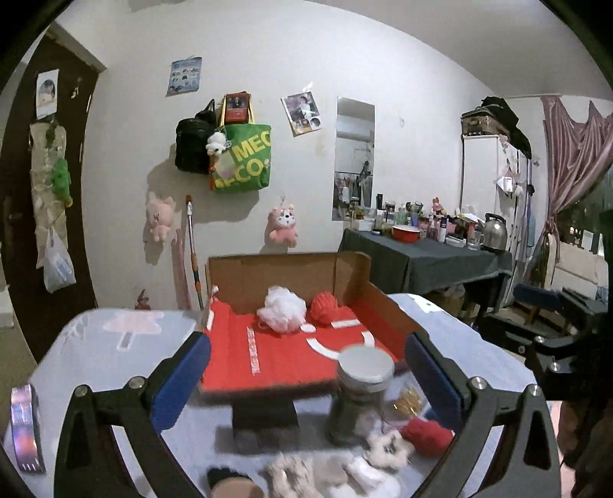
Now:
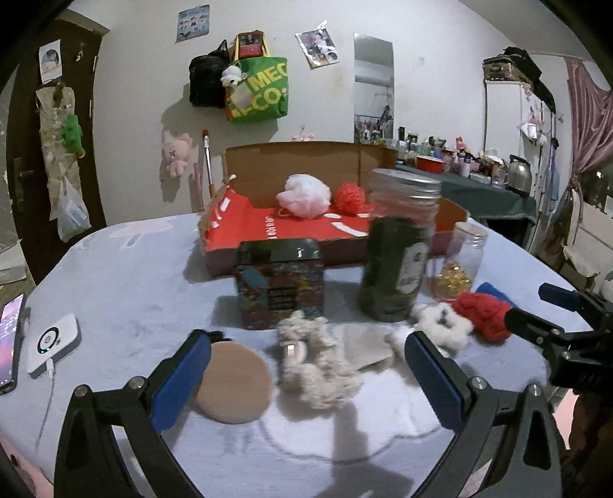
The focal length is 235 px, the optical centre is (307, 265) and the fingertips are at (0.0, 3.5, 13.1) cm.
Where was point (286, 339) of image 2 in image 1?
[273, 471]
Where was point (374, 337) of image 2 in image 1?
[335, 465]
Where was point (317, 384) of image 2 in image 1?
out of view
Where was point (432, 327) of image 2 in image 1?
[379, 456]
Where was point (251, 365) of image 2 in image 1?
[254, 493]
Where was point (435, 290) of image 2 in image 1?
[393, 410]
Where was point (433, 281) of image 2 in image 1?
[392, 403]
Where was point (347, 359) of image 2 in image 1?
[315, 483]
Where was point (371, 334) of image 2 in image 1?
[333, 463]
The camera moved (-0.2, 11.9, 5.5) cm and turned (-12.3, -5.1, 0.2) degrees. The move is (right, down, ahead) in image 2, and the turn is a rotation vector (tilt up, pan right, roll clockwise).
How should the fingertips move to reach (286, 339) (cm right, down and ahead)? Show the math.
Same point in image 1: (273, 471)
Lens distortion: too large to triangulate
Estimated depth ≈ 16.1 cm
Right of the camera = (x − centre x) × depth / focal length = (286 − 307) × 16.1 / 235 = -1.4 cm
Down from the camera = (y − centre y) × depth / focal length = (339 − 265) × 16.1 / 235 = 5.1 cm
From the fingertips = (right, down, depth) − fingertips = (-1.4, 5.1, 16.1) − (0.0, 3.5, 13.1) = (-1.4, 1.6, 3.0) cm
Would closing now pinch that exact spot? no
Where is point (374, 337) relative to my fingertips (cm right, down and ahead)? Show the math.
Same point in image 1: (335, 465)
Lens distortion: too large to triangulate
Estimated depth ≈ 17.0 cm
Right of the camera ≈ 5.2 cm
Down from the camera ≈ 5.5 cm
From the fingertips = (right, down, depth) − fingertips = (5.2, 5.5, 17.0) − (0.0, 3.5, 13.1) = (5.2, 2.0, 3.9) cm
Would closing now pinch that exact spot? no
